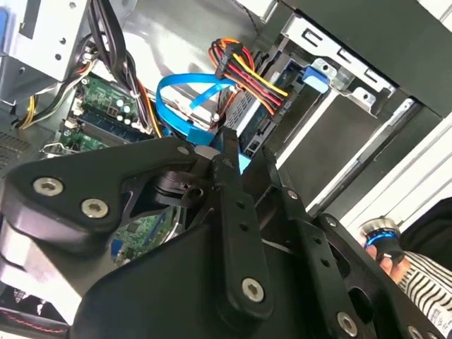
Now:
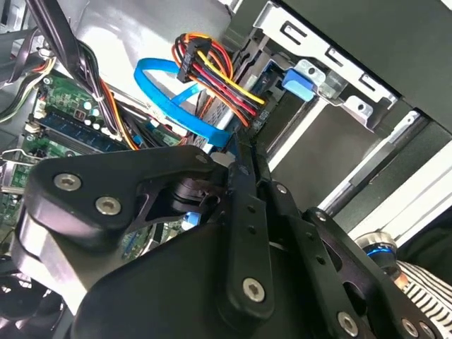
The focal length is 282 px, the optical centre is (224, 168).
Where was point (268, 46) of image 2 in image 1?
[287, 48]
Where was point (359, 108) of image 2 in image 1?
[364, 97]
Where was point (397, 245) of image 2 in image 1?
[401, 230]
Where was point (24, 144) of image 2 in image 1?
[61, 139]
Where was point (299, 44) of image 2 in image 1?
[316, 46]
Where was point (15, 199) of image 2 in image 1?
hidden
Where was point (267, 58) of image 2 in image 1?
[287, 58]
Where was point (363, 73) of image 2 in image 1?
[367, 68]
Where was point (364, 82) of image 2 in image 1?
[368, 75]
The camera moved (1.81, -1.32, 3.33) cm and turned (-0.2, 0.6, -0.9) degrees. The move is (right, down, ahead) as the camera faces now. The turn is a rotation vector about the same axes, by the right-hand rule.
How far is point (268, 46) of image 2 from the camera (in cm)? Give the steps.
Same point in image 1: (287, 48)
Lens distortion: small
With the camera's turn undone = (287, 48) rotated by (0.2, -0.6, 0.9) degrees = (286, 48)
Parallax in x = 286 - 268 = 18 px
Pixels from centre = 286 - 224 = 62 px
Depth = (focal length * move right - pixels from centre * move ahead) / parallax = (282 * 1.81 - 62 * 3.33) / 18 = (510.42 - 206.46) / 18 = 303.96 / 18 = 16.9 cm
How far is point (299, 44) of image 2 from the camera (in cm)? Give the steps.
Same point in image 1: (316, 46)
Lens distortion: small
With the camera's turn undone = (316, 46) rotated by (0.2, -0.6, 0.9) degrees = (315, 47)
Parallax in x = 315 - 299 = 16 px
Pixels from centre = 315 - 224 = 91 px
Depth = (focal length * move right - pixels from centre * move ahead) / parallax = (282 * 1.81 - 91 * 3.33) / 16 = (510.42 - 303.03) / 16 = 207.39 / 16 = 13.0 cm
